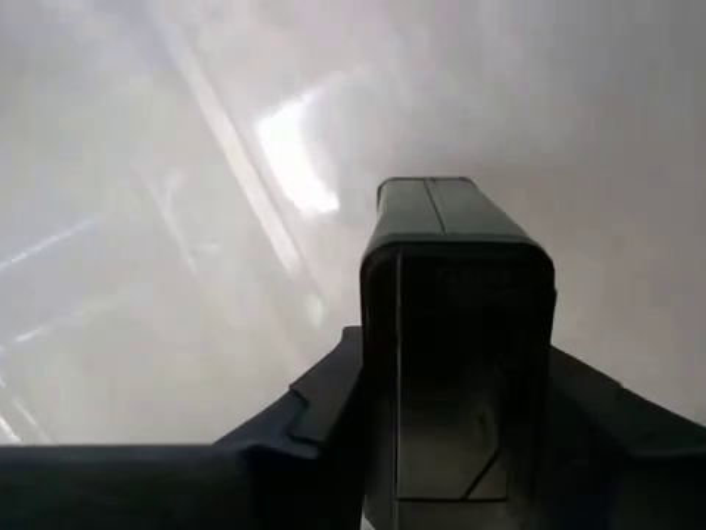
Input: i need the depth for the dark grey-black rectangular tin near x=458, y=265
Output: Approx. 0.072 m
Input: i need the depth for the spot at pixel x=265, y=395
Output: Approx. 0.241 m
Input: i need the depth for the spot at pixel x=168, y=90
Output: Approx. 0.206 m
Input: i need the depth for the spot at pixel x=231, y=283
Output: Approx. 0.227 m
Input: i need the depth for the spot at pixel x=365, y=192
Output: Approx. 0.203 m
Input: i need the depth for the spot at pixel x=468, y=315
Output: Approx. 0.074 m
